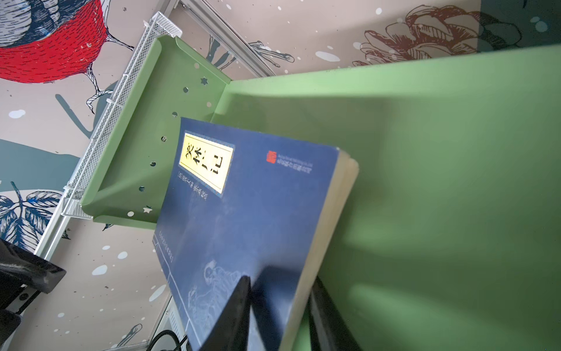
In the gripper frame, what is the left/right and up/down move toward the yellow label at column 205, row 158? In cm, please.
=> left by 5.9 cm, up by 2.4 cm
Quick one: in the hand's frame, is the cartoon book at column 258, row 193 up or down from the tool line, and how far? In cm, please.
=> up by 3.1 cm
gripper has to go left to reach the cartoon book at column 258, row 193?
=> yep
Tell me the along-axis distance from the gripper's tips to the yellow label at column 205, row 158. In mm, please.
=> 88 mm
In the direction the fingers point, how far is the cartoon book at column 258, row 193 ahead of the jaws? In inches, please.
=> 1.1 in
